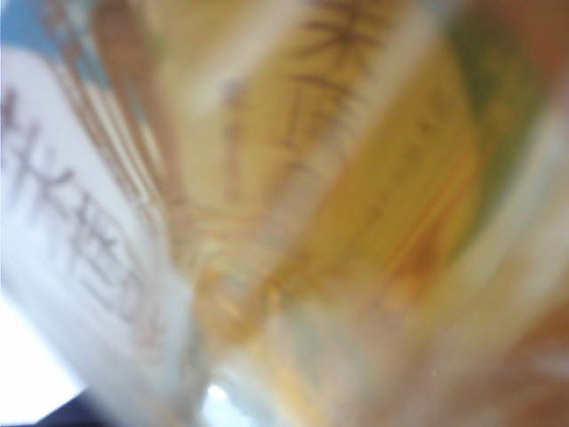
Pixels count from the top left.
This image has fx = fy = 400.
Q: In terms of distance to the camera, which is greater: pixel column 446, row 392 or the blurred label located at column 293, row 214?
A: The blurred label located at column 293, row 214.
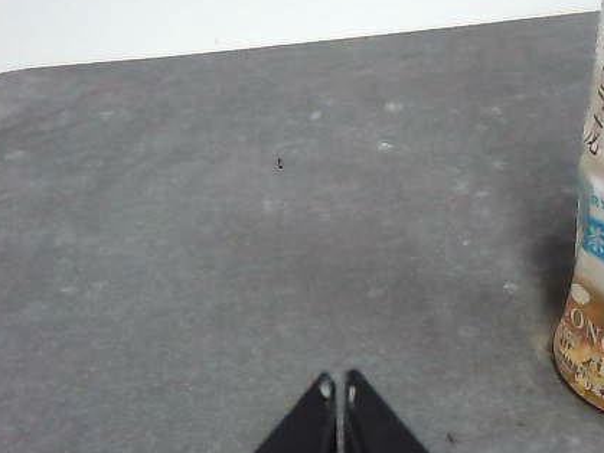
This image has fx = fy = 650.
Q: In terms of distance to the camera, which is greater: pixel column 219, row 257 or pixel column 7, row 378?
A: Pixel column 219, row 257.
